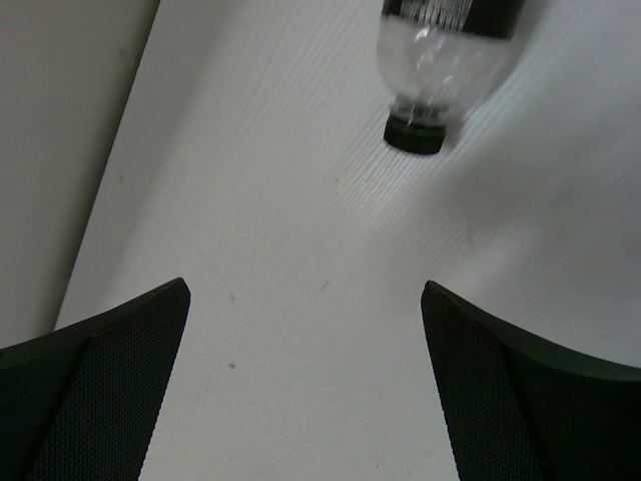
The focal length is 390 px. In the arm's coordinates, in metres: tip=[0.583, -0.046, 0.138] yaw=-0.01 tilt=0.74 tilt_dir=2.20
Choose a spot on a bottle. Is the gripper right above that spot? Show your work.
Bottle: at (444, 52)
Going straight down, the gripper lands at: (403, 221)
Gap right in the picture ~ 0.030 m
Gap up in the picture ~ 0.089 m
Picture right, in the arm's axes = (cos(yaw), sin(yaw)) = (cos(-0.01), sin(-0.01)) = (1.000, -0.010)
Picture up, in the arm's axes = (-sin(yaw), cos(yaw)) = (0.010, 1.000)
Move = gap right * picture right + gap up * picture up = 0.030 * (1.000, -0.010) + 0.089 * (0.010, 1.000) = (0.031, 0.089) m
New position = tip + move = (0.583, -0.046) + (0.031, 0.089) = (0.614, 0.043) m
Distance to move = sqrt(0.031**2 + 0.089**2) = 0.094 m
Lined up (within 0.02 m)? 0.094 >= 0.02, so no
